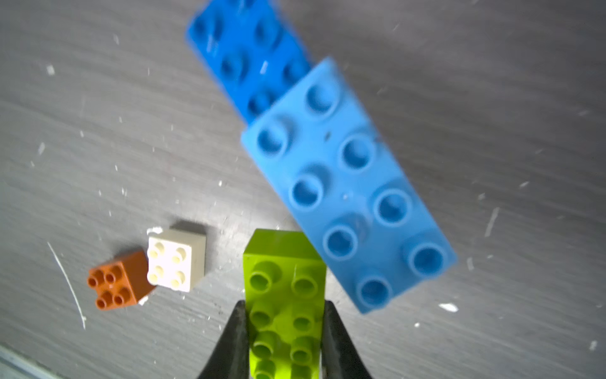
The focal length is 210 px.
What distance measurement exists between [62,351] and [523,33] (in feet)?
1.36

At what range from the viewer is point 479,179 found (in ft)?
0.40

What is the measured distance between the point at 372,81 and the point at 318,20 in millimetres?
45

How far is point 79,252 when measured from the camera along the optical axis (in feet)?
0.59

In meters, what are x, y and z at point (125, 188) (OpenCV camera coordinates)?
(-0.130, -0.002, 0.162)

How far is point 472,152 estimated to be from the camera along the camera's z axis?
12.0 centimetres

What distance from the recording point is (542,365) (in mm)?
132

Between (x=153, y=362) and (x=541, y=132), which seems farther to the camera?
(x=153, y=362)

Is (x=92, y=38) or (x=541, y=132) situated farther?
(x=92, y=38)

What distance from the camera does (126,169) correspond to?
15.9cm

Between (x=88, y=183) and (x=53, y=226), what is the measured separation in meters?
0.06

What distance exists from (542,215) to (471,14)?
11.0 centimetres

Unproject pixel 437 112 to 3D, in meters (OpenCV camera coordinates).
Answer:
(0.081, -0.041, 0.120)

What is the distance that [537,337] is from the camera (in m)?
0.13

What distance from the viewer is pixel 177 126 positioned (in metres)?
0.15

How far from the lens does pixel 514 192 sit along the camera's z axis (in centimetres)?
12.0

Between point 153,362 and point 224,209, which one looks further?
point 153,362

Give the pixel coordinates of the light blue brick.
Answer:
(347, 183)
